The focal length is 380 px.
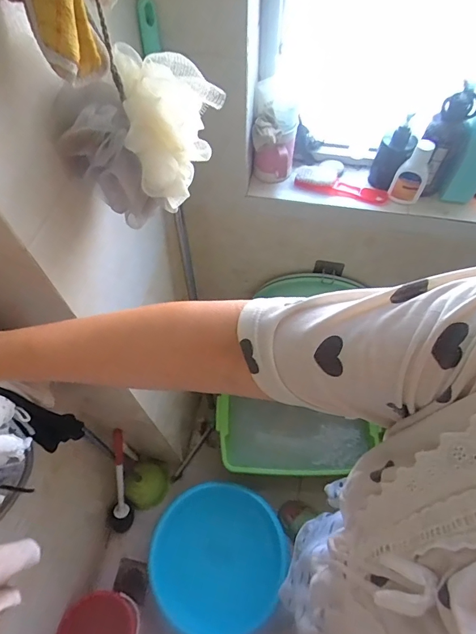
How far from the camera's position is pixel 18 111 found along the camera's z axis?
0.350m

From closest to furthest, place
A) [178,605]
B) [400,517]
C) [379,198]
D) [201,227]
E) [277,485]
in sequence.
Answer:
[400,517] < [379,198] < [201,227] < [178,605] < [277,485]

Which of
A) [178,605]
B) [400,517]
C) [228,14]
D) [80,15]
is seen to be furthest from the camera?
[178,605]

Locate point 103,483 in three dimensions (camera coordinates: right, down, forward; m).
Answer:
(-0.469, 0.582, 1.333)

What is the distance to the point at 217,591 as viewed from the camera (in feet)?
3.864

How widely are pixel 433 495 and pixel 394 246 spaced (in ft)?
2.335

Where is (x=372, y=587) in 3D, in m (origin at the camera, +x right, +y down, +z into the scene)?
(0.092, 0.185, 0.261)

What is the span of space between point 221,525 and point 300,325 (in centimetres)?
120.2

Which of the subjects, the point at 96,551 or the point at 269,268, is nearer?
the point at 269,268

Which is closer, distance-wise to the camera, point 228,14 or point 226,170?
point 228,14

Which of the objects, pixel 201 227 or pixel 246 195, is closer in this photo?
pixel 246 195

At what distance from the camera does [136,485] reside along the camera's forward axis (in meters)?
1.400

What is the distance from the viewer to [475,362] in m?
0.208

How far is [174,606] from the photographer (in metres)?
1.135

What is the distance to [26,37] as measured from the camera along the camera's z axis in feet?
1.081

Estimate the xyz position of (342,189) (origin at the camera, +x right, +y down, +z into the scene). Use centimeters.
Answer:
(22.5, -27.4, 81.8)

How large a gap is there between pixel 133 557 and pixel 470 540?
147.6 centimetres

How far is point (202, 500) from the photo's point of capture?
4.173ft

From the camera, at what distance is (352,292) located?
11.34 inches

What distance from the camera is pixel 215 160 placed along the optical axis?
78.5 cm

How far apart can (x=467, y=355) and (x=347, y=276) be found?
30.67 inches

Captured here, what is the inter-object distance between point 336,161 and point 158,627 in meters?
1.500

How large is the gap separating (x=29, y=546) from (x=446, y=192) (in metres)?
0.954
